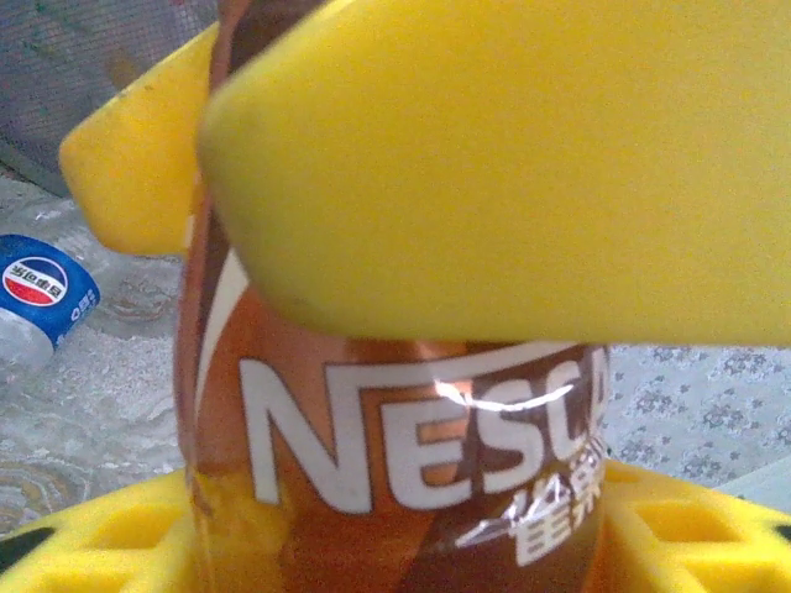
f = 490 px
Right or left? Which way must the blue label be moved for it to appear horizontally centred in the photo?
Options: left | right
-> right
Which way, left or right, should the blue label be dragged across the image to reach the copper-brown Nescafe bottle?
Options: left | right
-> right
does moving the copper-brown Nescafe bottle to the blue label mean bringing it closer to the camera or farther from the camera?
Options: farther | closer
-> farther
